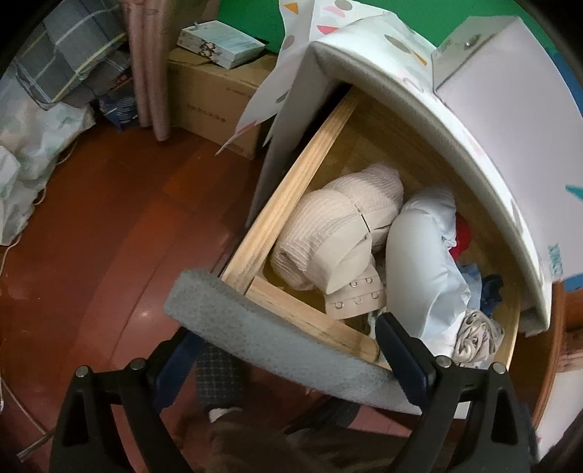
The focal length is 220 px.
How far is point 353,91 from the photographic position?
6.79 inches

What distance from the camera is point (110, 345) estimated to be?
36.4 cm

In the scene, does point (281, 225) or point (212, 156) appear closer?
point (281, 225)

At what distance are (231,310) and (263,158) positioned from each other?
561 millimetres

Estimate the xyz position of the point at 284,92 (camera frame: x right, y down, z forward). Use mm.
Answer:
(-3, -123, 143)

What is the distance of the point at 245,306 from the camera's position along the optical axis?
0.077 metres

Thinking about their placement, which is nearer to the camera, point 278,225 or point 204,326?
point 204,326

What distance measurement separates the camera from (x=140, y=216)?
1.464ft

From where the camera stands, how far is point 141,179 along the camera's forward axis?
1.519 feet

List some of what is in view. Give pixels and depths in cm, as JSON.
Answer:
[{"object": "pulled-out drawer", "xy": [277, 218], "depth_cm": 12.0}]

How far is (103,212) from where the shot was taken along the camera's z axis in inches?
16.49

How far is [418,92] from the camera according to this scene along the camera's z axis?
93 mm

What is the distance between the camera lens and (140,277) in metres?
0.420

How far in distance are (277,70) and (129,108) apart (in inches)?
23.24

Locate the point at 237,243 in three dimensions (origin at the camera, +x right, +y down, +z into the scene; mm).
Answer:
(-114, -14, 497)

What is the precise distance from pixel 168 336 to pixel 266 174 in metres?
0.404

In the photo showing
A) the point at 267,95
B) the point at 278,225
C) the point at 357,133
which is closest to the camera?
the point at 278,225

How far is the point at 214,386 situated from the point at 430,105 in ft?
1.668
